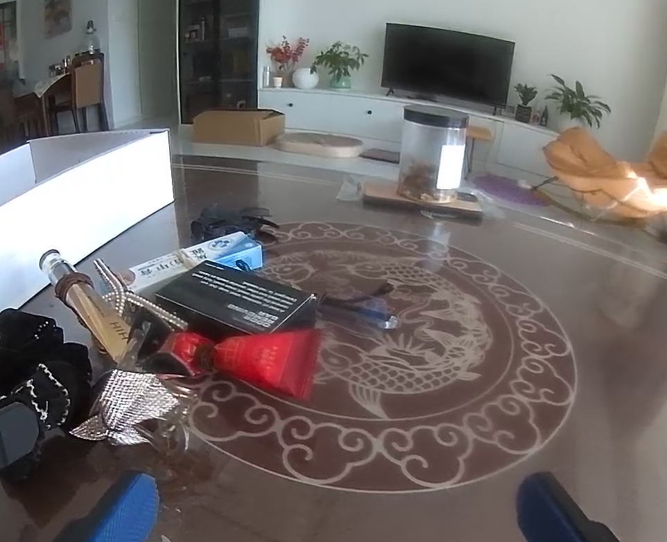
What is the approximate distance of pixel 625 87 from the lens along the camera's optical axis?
7.182 feet

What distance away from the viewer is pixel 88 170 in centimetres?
39.2

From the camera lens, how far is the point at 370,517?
18.6cm

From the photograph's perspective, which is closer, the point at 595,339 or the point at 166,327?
the point at 166,327

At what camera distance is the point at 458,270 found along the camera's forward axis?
417 mm

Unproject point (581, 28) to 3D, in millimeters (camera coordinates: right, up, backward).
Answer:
(1606, 1717, -2173)

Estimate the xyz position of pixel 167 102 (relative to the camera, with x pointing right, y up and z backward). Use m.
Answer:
(-1.728, 1.856, -4.075)

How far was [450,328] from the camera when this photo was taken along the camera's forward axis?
0.331 metres

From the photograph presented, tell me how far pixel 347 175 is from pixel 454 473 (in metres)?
0.528

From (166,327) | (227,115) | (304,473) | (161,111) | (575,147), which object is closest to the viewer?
(304,473)

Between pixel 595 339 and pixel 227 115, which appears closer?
pixel 595 339

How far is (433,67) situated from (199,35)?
194.3cm

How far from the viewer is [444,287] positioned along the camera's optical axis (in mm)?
386

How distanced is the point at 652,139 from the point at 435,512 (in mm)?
3077

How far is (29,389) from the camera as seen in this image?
0.614 ft

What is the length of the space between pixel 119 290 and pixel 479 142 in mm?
2770

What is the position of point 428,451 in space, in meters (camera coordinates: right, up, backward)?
(0.055, -0.102, -0.224)

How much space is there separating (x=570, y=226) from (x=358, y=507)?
554 mm

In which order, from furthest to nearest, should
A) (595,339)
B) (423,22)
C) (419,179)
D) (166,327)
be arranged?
(423,22)
(419,179)
(595,339)
(166,327)

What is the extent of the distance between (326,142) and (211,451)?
2807 mm

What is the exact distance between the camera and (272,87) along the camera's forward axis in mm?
3145

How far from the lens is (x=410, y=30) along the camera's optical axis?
8.689 ft

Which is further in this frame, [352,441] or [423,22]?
[423,22]
